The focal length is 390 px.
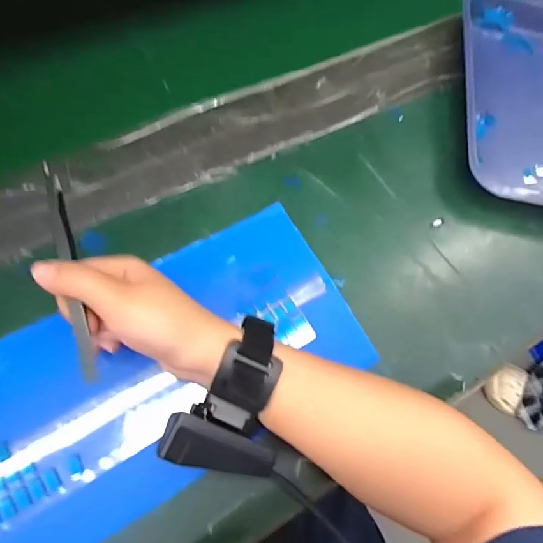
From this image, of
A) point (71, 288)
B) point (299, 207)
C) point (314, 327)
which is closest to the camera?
point (71, 288)

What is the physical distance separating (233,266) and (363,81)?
258 millimetres

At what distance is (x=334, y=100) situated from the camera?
416 mm

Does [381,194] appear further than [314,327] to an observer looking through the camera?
Yes

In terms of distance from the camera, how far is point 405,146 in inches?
15.80

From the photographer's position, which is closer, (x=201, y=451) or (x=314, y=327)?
(x=201, y=451)

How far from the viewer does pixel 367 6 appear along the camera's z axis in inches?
54.49

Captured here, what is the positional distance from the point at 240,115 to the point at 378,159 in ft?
0.469

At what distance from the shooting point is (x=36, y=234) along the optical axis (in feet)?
1.034

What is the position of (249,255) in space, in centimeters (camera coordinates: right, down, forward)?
(-1.9, -1.3, 33.0)

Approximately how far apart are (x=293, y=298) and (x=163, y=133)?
19.5 centimetres

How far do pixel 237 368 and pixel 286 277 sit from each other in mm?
111

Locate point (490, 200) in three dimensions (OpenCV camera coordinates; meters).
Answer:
(0.216, -0.070, 0.396)

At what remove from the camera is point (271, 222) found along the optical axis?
339mm

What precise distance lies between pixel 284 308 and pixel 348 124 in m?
0.209

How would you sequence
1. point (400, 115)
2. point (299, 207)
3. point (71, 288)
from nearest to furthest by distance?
point (71, 288), point (299, 207), point (400, 115)

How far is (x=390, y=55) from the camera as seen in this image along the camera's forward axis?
0.453 meters

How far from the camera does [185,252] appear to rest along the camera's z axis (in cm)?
31.9

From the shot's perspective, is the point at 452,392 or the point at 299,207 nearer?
the point at 452,392

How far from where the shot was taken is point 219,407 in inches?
9.62

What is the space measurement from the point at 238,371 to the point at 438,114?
1.169 ft

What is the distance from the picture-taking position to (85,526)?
0.302 m

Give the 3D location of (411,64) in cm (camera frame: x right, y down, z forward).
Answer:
(15.5, -23.1, 44.8)
